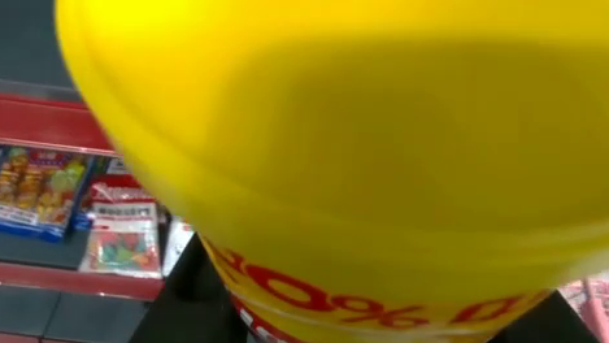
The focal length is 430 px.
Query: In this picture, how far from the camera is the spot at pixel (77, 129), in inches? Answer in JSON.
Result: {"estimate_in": 12.6}
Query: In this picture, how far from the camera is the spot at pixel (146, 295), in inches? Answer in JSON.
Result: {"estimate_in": 26.8}
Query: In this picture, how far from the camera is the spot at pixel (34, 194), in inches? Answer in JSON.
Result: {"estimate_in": 27.2}
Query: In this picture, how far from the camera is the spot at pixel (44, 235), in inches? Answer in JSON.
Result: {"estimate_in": 26.4}
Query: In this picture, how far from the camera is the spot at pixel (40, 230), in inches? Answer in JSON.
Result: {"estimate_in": 26.2}
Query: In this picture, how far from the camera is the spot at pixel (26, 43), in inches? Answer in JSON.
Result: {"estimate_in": 13.6}
